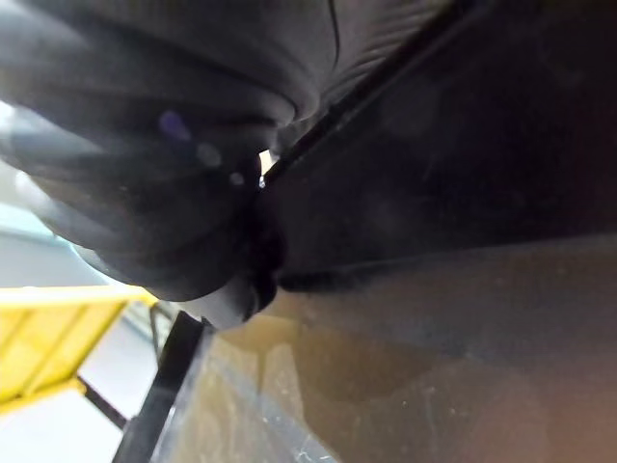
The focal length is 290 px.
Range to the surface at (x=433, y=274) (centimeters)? 6.3
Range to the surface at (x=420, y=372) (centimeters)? 6.2
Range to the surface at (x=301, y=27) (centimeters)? 4.5
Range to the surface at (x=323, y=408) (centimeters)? 8.6
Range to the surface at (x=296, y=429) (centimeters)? 9.6
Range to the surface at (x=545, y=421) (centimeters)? 4.5
